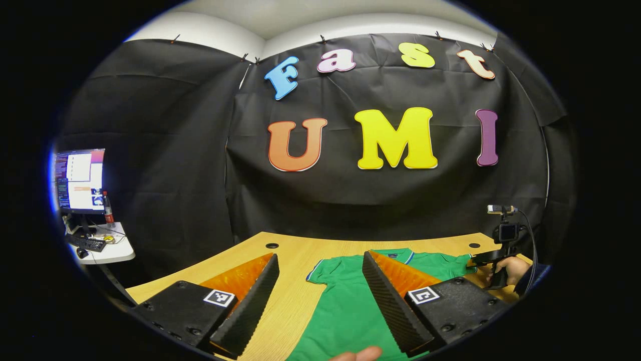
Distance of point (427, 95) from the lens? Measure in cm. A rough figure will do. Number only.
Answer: 50
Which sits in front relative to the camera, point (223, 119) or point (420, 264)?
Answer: point (420, 264)
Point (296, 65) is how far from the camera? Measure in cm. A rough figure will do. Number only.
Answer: 74
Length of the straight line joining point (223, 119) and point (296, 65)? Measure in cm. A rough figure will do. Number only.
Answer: 59
